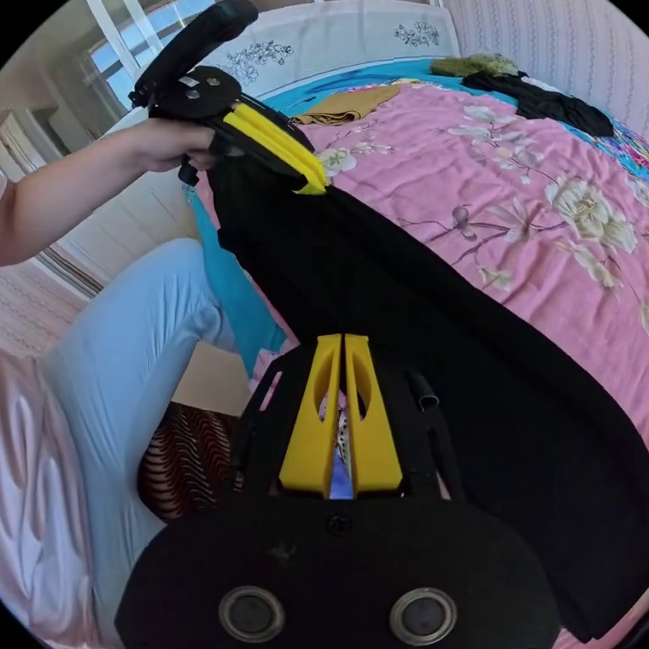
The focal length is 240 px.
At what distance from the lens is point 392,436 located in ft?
0.220

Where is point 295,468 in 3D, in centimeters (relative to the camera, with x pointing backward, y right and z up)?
(-6.0, -0.9, -4.0)

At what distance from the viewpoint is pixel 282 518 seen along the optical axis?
0.142 feet

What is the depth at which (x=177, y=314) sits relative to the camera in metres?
0.367

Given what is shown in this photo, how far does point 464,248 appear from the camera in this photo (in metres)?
0.225

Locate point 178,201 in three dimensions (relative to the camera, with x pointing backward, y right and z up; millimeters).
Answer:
(-1171, -867, 723)

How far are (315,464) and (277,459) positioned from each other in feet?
0.037

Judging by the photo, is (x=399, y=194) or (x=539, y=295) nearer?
(x=539, y=295)

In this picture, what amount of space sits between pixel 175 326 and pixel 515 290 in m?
0.471

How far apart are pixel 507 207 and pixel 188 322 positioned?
51.8 centimetres

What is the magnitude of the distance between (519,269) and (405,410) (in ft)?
0.747

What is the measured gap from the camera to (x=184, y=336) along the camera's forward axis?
381 mm

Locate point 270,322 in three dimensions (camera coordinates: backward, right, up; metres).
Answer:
(-0.283, -0.065, 0.003)

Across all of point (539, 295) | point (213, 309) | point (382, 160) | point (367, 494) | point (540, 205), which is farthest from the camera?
point (213, 309)

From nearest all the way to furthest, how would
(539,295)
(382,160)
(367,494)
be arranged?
1. (367,494)
2. (539,295)
3. (382,160)

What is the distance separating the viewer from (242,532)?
4.0 cm

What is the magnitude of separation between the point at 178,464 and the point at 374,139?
66.4 cm

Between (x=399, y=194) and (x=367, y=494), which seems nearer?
(x=367, y=494)

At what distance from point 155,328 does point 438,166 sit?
0.510 metres

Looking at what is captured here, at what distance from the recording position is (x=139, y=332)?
304 mm

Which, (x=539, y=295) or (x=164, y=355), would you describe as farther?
(x=164, y=355)

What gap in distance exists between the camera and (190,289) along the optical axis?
1.285 ft

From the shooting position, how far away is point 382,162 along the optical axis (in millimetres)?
333
